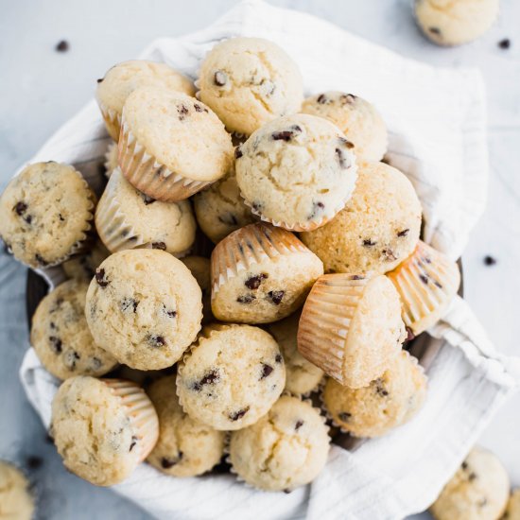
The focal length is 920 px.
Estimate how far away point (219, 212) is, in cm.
41.3
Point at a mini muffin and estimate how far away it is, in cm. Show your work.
Pixel: (296, 171)
Edge pixels: (237, 181), (355, 162)
Apparent size = √((355 - 237)² + (181 - 162)²) = 120 px
Actual size ≈ 4.8 cm
Distance = focal length × actual size / apparent size = 920 × 4.8 / 120 = 36.8 cm
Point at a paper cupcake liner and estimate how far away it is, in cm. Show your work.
Pixel: (329, 320)
Edge pixels: (318, 366), (341, 273)
Apparent size = √((341 - 318)² + (366 - 273)²) = 96 px
Actual size ≈ 4.0 cm
Distance = focal length × actual size / apparent size = 920 × 4.0 / 96 = 38.3 cm
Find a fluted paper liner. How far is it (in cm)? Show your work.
Pixel: (250, 251)
Edge pixels: (211, 267), (291, 234)
Apparent size = √((291 - 211)² + (267 - 234)²) = 87 px
Actual size ≈ 3.7 cm
Distance = focal length × actual size / apparent size = 920 × 3.7 / 87 = 39.1 cm
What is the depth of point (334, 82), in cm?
47.1
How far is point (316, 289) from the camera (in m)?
0.384
